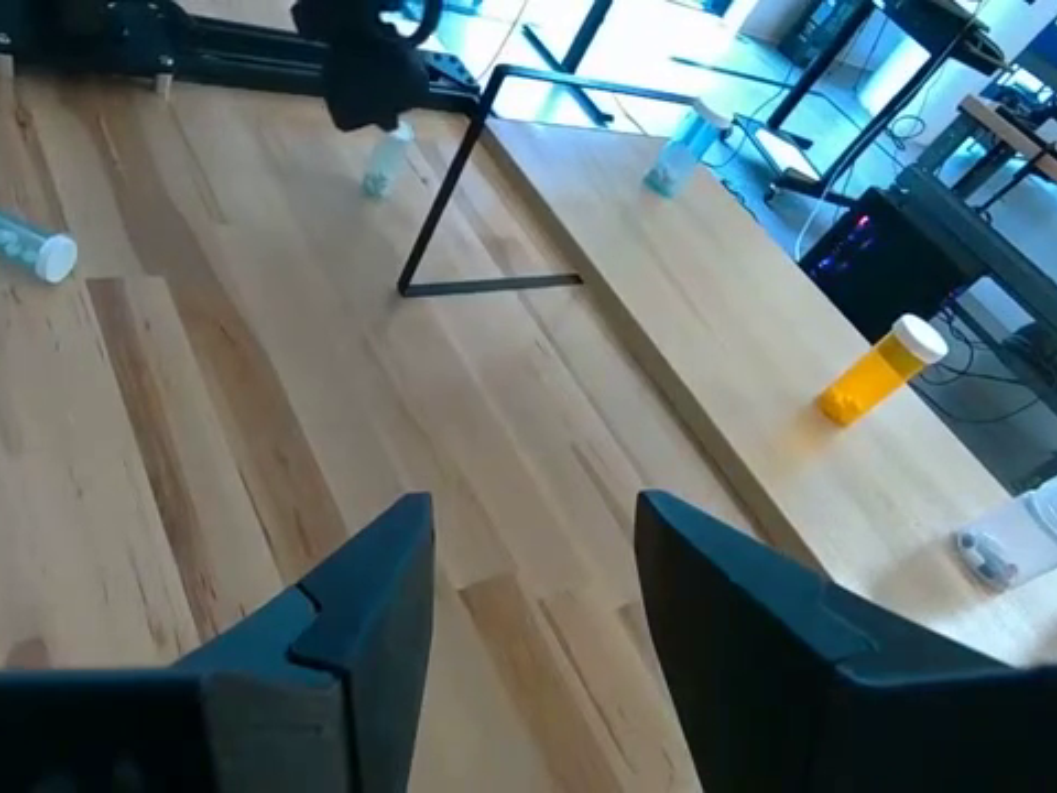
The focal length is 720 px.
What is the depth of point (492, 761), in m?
0.338
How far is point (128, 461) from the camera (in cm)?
35.6
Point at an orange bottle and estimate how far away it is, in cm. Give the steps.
Position in the image: (912, 349)
Opposite edges: (836, 421), (931, 326)
Span in the image = sqrt((931 - 836)**2 + (421 - 326)**2) = 134 px
Physical span ~ 6.4 cm
Depth = focal length * physical span / span in the image = 720 * 6.4 / 134 = 34.4 cm
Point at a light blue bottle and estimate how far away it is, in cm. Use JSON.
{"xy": [40, 250], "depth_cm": 39.1}
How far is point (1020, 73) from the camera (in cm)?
283.7
